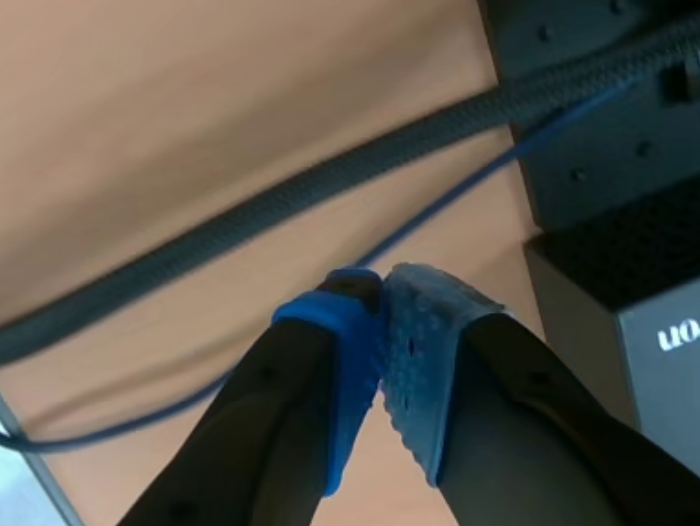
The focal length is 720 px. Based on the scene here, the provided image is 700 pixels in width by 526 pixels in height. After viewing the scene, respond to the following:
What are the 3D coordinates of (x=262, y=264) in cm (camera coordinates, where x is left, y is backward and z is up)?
(3.6, -29.3, -0.1)

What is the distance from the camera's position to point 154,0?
0.252 m

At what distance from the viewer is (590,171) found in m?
0.300

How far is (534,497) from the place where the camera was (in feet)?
0.281

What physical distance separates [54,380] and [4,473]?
0.904 metres

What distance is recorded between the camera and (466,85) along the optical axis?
28.4cm

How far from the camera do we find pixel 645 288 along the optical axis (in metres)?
0.253

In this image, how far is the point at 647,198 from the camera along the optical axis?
0.305 meters

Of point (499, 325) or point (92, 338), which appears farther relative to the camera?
point (92, 338)

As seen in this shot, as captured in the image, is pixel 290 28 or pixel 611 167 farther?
pixel 611 167

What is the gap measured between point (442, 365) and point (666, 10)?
0.774ft

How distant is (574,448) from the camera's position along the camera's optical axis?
0.256ft

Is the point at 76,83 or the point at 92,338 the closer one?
the point at 76,83

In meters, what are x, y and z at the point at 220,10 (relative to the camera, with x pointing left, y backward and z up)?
(0.046, -0.257, 0.091)

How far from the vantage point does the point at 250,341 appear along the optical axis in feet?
0.996

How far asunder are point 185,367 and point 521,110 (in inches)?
6.62

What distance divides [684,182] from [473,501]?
24.8cm
